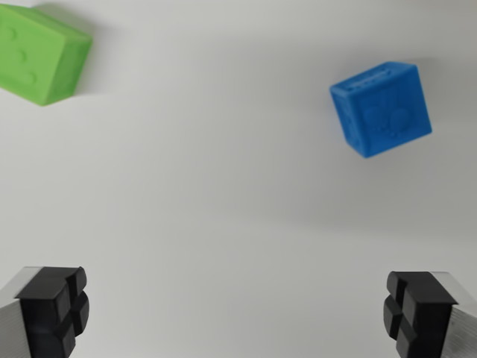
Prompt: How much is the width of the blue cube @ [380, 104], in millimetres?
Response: About 66 millimetres across.

